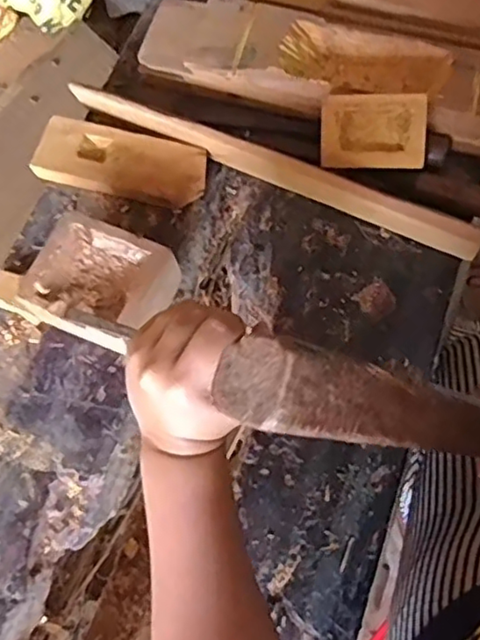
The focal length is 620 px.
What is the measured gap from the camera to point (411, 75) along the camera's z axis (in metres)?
0.587

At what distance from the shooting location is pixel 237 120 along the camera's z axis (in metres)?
0.622

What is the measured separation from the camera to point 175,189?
57.5cm

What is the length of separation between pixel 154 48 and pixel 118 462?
395 mm

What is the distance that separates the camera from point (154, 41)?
622 mm

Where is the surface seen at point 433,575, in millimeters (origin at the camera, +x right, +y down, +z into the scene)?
(170, 222, 522)

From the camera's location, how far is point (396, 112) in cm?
54.3

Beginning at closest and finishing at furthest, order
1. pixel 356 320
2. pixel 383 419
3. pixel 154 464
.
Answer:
pixel 383 419 → pixel 154 464 → pixel 356 320

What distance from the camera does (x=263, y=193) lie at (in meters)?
0.596

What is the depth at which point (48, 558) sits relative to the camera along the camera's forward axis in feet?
1.716

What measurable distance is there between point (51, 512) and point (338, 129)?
409 millimetres

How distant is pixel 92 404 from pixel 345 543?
0.788 feet

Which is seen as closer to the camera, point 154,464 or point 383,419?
point 383,419

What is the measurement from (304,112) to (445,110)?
5.22 inches

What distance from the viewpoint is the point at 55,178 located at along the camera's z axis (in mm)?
604

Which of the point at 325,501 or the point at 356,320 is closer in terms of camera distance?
the point at 325,501

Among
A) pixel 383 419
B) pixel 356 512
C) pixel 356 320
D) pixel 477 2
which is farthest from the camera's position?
pixel 477 2

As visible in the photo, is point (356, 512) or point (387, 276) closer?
point (356, 512)

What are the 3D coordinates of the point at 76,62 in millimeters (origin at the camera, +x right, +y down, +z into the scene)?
(-271, -436, 1087)

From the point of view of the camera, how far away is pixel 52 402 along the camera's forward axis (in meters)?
0.546

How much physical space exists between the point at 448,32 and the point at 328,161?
21.2 cm

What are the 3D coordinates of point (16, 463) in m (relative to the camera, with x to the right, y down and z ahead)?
(-0.180, 0.117, 0.533)

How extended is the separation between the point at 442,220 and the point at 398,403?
0.908ft
